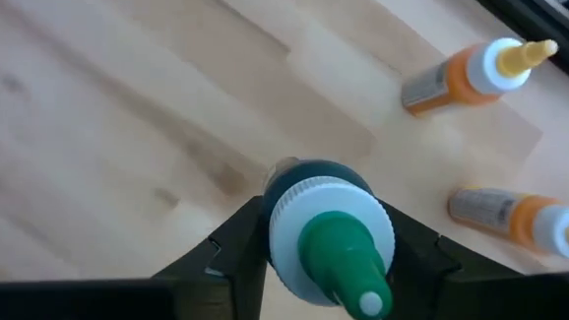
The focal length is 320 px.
farther from camera: pixel [388, 129] than the green-capped food coloring bottle at [328, 240]? (Y/N) Answer: Y
How far from the camera would you say pixel [424, 116] is? Measure in inches. Answer: 10.1 in
Along the viewing direction, how far away is pixel [460, 249]? Measure in inches. Answer: 2.7 in
Find the distance between pixel [354, 273] and the camera. Measure in inches. Answer: 2.4 in
Could you estimate how far pixel [494, 189] is from the camera? Measure in inches. Answer: 8.9 in
